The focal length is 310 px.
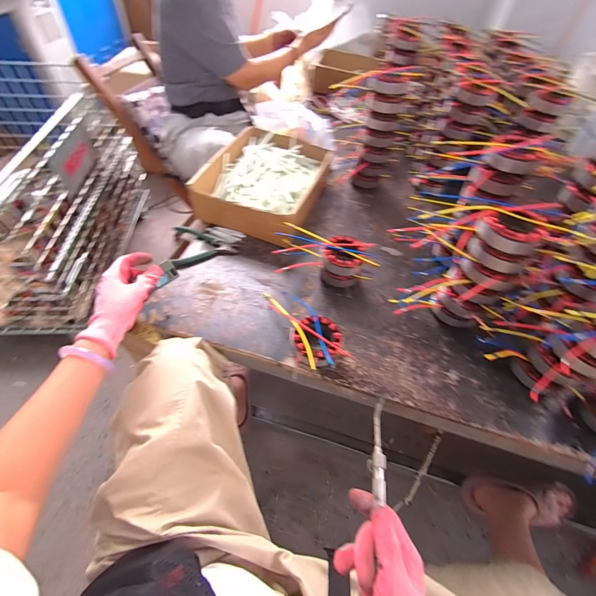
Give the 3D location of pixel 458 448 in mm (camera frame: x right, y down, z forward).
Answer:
(465, 437, 903)

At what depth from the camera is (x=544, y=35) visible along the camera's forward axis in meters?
1.163

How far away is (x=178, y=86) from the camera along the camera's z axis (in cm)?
96.9

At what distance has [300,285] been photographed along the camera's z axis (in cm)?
64.6

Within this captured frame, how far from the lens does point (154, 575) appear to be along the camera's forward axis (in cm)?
34.2

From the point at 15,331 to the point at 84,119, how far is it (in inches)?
28.39

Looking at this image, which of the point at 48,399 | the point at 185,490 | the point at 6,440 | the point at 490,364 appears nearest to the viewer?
the point at 6,440

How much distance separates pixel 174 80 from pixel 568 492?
1525 mm

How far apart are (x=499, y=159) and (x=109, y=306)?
0.657 meters

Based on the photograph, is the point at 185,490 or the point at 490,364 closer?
the point at 185,490

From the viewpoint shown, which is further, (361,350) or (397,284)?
(397,284)

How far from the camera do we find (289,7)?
1.586 meters

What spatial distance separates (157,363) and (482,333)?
1.825ft

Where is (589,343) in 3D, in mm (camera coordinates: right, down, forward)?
(398, 62, 426)

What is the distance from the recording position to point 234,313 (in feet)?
1.915

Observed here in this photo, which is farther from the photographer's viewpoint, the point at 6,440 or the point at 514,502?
the point at 514,502

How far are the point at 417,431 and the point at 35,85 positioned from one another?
5.876ft

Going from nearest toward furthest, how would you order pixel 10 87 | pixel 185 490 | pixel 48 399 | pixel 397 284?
pixel 48 399 → pixel 185 490 → pixel 397 284 → pixel 10 87

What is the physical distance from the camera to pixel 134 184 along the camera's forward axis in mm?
1351

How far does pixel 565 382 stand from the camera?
503 mm

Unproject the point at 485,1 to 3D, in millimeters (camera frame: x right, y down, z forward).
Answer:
(847, -1338, 1406)

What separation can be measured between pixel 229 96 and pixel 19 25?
105.6 cm

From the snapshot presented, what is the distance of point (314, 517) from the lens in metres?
0.873
